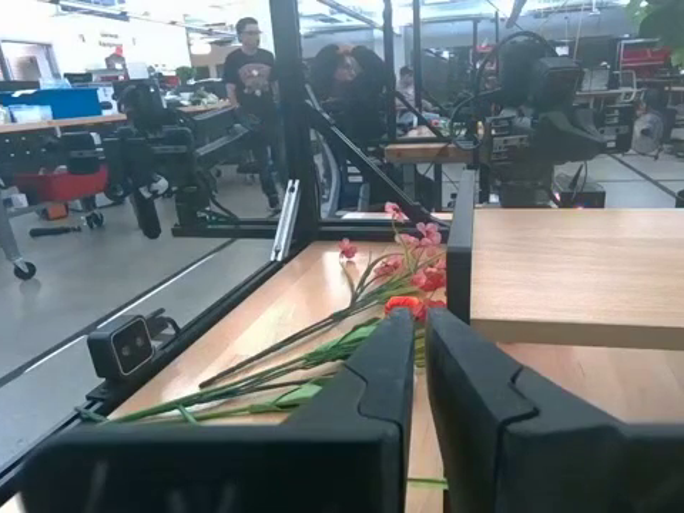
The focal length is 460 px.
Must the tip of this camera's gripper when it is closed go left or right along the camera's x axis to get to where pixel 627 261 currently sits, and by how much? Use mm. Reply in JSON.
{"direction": "right", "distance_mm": 136}

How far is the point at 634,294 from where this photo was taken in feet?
0.688

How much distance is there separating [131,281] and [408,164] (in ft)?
6.208

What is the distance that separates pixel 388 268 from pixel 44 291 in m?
2.929

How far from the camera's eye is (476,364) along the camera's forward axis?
0.243 feet

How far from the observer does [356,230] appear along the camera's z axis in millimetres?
787

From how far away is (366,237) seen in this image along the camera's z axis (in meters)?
0.779

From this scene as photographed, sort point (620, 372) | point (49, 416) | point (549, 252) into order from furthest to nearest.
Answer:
point (49, 416)
point (620, 372)
point (549, 252)

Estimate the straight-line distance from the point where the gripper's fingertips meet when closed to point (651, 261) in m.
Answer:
0.196

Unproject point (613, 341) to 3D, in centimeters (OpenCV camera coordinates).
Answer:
(11.7, 3.7, 19.1)

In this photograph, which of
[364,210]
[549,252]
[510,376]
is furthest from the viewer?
[364,210]

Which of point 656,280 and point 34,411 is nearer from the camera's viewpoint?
point 656,280

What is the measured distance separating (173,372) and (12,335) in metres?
2.433

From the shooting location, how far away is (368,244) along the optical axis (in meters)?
0.761

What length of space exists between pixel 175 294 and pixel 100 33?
2.930 m

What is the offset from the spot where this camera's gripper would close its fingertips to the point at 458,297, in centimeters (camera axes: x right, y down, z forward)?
(3.3, 0.0, 9.4)

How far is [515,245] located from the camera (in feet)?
0.904

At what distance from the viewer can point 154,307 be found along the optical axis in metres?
2.535

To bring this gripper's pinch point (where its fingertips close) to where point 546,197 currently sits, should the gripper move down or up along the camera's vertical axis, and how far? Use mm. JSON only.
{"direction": "up", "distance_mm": 109}

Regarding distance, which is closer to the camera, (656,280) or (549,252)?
(656,280)

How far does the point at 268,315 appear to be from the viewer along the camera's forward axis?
557mm

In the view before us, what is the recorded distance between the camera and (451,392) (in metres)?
0.082

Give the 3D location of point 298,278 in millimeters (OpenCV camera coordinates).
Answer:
(-59, 31, 653)

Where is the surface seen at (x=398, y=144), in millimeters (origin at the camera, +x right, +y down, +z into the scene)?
(247, -486, 1997)

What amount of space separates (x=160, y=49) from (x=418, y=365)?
4937 millimetres

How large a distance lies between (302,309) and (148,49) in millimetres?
4732

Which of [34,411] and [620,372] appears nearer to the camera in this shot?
[620,372]
